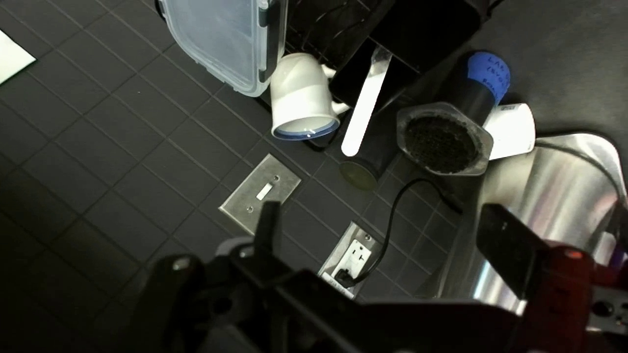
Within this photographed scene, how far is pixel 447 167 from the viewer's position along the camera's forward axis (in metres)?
0.38

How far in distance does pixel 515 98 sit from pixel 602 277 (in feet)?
1.19

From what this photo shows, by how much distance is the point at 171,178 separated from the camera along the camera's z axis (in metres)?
0.49

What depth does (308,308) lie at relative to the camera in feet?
0.27

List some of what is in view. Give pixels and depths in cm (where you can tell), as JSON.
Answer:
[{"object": "white-handled utensil", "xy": [365, 106], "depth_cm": 34.1}, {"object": "power outlet", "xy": [351, 260], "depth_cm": 52.9}, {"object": "white mug", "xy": [302, 98], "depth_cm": 44.3}, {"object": "clear-lidded container", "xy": [221, 38]}, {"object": "light switch", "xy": [260, 194], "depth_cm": 52.1}]

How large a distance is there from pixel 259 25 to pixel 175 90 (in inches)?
9.75

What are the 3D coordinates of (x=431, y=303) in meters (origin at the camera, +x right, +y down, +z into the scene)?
(0.031, 0.034, 0.095)

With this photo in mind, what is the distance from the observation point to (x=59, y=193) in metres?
0.45

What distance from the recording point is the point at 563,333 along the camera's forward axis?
0.07m

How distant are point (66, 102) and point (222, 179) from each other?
22.6cm

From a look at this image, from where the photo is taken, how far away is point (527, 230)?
13.1 cm

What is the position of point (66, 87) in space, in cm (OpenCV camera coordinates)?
(-33.3, -12.0, 48.3)

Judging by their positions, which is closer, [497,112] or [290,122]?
[497,112]

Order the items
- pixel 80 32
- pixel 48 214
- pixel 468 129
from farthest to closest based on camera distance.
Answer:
pixel 80 32 → pixel 48 214 → pixel 468 129

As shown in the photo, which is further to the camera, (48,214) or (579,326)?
(48,214)

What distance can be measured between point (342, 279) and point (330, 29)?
0.34m

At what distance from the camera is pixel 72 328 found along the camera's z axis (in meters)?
0.41

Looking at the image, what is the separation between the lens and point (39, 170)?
0.45 meters
